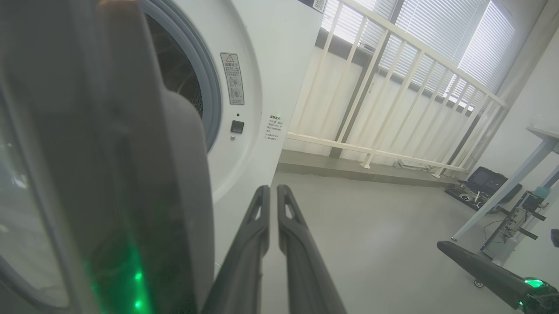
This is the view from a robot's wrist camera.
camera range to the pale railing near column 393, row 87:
147 cm
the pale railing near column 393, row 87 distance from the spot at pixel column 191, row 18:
150 cm
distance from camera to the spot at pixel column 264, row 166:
43 cm
